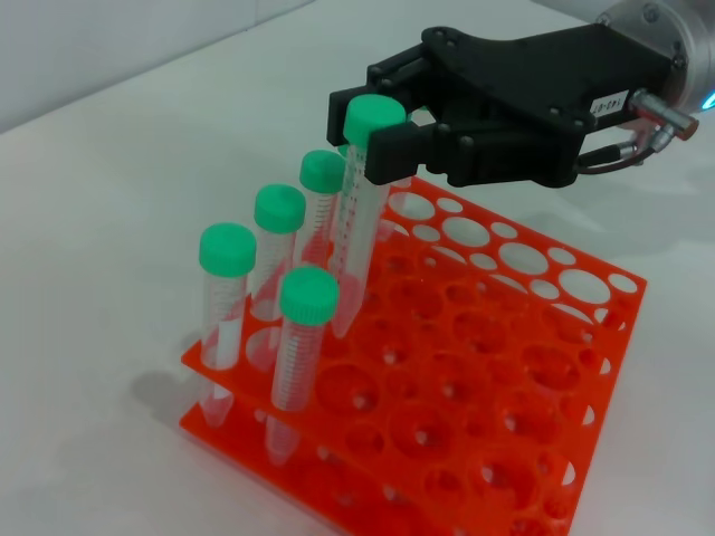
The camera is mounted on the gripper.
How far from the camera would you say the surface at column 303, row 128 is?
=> Approximately 20.2 inches.
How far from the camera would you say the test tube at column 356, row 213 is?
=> Approximately 10.4 inches.
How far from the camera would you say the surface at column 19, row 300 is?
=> Approximately 13.4 inches.
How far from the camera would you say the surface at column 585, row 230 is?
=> Approximately 19.0 inches.
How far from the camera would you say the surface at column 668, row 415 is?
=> Approximately 14.3 inches.
